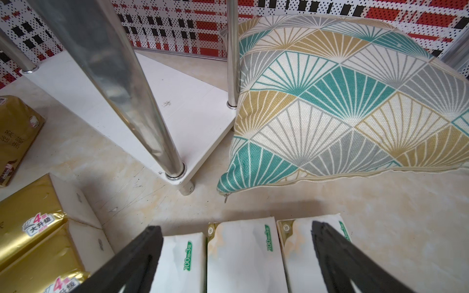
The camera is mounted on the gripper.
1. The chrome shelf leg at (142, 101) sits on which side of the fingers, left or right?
left
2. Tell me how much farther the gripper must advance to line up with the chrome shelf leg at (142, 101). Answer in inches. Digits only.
3.0
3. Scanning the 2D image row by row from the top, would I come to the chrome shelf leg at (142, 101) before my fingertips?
yes
